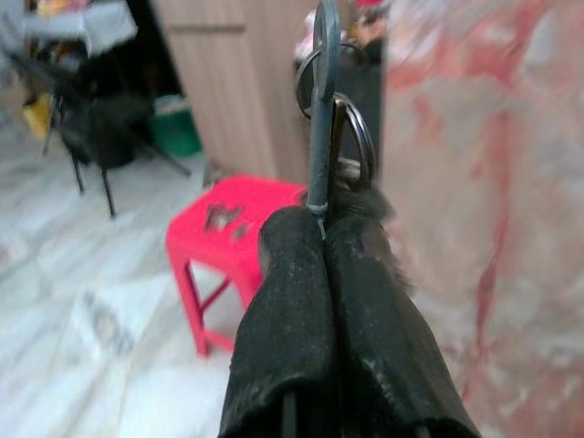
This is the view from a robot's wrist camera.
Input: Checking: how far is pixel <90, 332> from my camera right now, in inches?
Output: Maybe 47.0 inches.
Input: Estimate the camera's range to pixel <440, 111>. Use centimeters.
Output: Pixel <440, 111> sits about 36.3 centimeters away.
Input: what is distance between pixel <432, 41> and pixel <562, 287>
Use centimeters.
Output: Best guess: 26.9 centimeters.
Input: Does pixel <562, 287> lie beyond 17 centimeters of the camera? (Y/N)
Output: Y
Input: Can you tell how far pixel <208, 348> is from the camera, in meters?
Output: About 1.041 meters from the camera.
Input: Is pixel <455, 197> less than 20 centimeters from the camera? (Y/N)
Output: N
